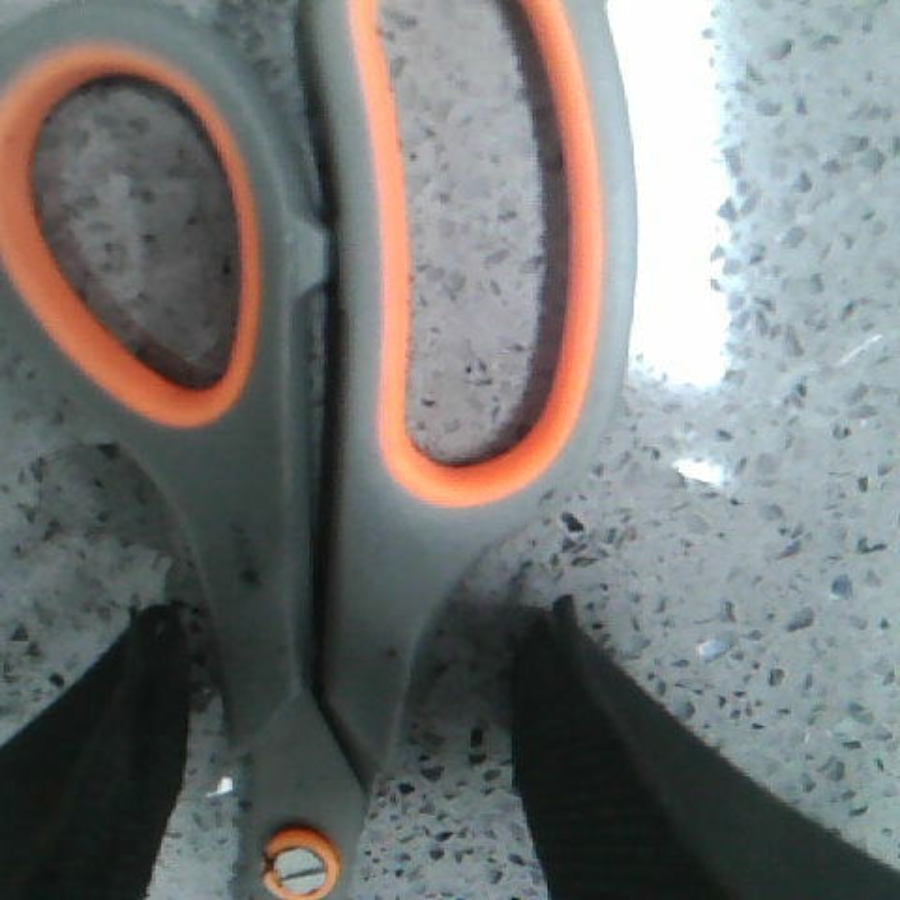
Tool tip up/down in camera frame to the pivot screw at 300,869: Down.
